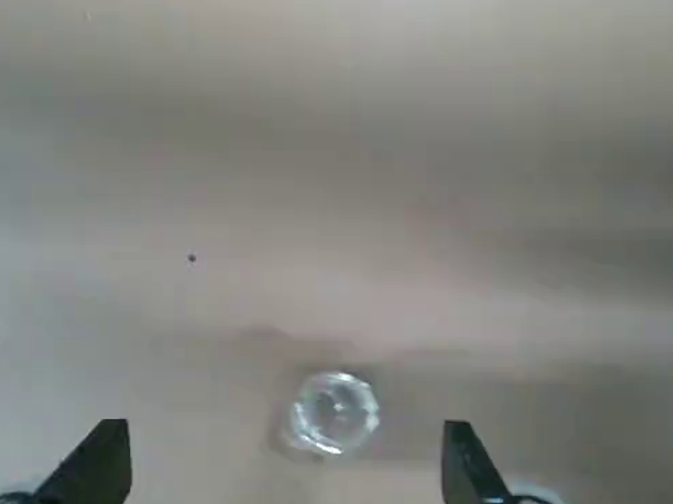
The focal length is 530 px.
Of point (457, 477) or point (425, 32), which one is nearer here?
point (457, 477)

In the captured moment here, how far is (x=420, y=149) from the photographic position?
275 mm

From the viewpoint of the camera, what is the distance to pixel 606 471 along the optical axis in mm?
240

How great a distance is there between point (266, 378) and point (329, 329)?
3.5 centimetres

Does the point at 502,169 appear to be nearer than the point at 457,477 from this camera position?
No

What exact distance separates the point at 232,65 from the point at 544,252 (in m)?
0.185

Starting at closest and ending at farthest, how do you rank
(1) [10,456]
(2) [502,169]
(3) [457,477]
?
(3) [457,477]
(1) [10,456]
(2) [502,169]

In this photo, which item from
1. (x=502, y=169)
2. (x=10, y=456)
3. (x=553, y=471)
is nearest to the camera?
(x=10, y=456)

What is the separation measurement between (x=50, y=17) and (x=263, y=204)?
0.484 feet

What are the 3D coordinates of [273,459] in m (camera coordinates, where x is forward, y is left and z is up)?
(0.218, 0.026, -0.086)

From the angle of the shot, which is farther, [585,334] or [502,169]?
[502,169]

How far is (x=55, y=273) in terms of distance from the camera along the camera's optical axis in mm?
226

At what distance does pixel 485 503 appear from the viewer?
104 millimetres

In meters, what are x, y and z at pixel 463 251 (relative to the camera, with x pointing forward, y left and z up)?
(0.262, -0.062, 0.000)

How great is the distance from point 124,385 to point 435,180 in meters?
0.175

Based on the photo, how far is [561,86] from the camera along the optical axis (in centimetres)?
30.3

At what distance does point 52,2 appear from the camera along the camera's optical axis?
26.7 cm

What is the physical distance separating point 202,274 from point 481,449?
15.3 cm

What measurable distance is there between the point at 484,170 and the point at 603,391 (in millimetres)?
121

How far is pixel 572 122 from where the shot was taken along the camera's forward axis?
0.296 meters

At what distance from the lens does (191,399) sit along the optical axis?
220 mm

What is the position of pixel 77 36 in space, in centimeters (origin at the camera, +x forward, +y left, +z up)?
(26.3, 13.1, 10.9)

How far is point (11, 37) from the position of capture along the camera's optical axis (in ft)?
0.842
